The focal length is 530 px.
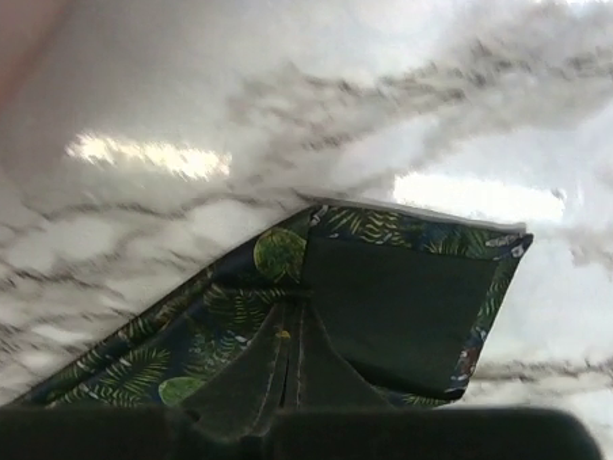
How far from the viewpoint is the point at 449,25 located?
11.7 cm

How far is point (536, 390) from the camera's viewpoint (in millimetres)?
166

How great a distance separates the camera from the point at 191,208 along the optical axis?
5.51 inches

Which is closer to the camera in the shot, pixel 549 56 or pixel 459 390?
pixel 549 56

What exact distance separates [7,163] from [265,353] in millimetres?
85

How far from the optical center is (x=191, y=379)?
0.163 m

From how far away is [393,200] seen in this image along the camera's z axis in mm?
137

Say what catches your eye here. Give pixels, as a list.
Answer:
- tie (415,303)

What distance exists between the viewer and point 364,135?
129 mm

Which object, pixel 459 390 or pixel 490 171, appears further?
pixel 459 390

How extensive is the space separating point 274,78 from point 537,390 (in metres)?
0.126

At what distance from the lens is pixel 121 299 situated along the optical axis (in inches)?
6.08

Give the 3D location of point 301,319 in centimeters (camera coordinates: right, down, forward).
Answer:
(-0.1, 2.2, 13.1)

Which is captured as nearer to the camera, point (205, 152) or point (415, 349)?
point (205, 152)

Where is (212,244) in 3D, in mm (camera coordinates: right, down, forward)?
(-25, 4, 145)

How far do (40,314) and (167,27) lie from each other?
0.306 feet

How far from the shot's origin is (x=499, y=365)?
6.37 inches
